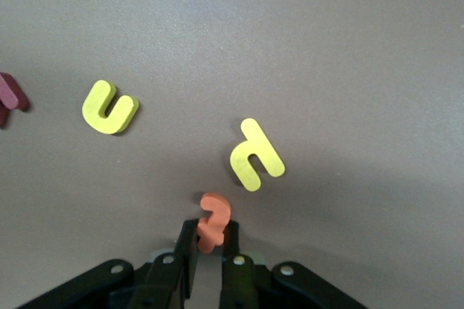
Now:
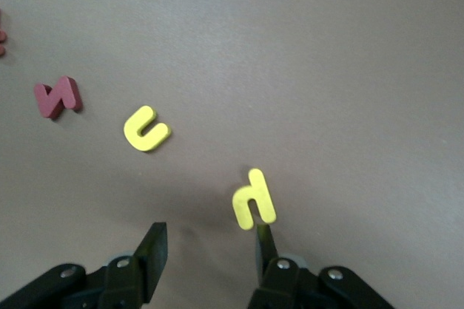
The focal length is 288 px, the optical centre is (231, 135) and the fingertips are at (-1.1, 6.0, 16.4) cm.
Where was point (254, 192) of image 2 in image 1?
[253, 146]
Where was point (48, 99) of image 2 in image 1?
out of view
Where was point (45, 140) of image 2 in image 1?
[0, 152]
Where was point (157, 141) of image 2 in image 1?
[125, 118]
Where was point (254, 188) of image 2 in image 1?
[251, 141]
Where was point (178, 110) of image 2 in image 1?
[140, 76]
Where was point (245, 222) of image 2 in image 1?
[251, 183]
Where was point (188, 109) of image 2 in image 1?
[150, 71]
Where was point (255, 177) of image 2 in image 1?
[250, 129]
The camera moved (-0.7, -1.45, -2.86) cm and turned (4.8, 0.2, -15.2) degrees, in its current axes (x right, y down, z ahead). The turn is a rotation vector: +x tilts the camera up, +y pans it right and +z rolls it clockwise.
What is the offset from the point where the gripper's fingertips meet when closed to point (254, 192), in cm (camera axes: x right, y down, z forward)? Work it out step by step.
In image 1: (253, 146)
Lens distortion: small
Corrected for the turn = (253, 146) rotated by (-4.8, -0.2, 15.2) degrees = (245, 175)
Shift in y = 175 - 192 = -17 px
Pixels from centre = 175 - 135 = 40 px
Depth = (focal length × move down - pixels from centre × move ahead) / shift = (288 × (-1.45) - 40 × (-2.86)) / (-17) = (-417.6 - (-114.4)) / (-17) = -303.2 / (-17) = 17.8 cm
Right of the camera = (x - centre x) × depth / focal length = (254 - 231) × 17.8 / 288 = 1.4 cm
Down from the camera = (y - centre y) × depth / focal length = (192 - 135) × 17.8 / 288 = 3.5 cm
Offset = (right, down, depth) - fingertips = (1.4, 3.5, 17.8) - (-1.1, 6.0, 16.4) = (2.5, -2.5, 1.4) cm
Is that point where the fingertips would close? no
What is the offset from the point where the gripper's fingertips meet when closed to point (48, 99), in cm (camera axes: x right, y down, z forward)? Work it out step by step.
In image 1: out of view, so can't triangulate
Estimated depth ≈ 17.9 cm
Right of the camera = (x - centre x) × depth / focal length = (48 - 231) × 17.9 / 288 = -11.4 cm
Down from the camera = (y - centre y) × depth / focal length = (99 - 135) × 17.9 / 288 = -2.2 cm
Offset = (right, down, depth) - fingertips = (-11.4, -2.2, 17.9) - (-1.1, 6.0, 16.4) = (-10.3, -8.2, 1.5) cm
Is that point where the fingertips would close? no
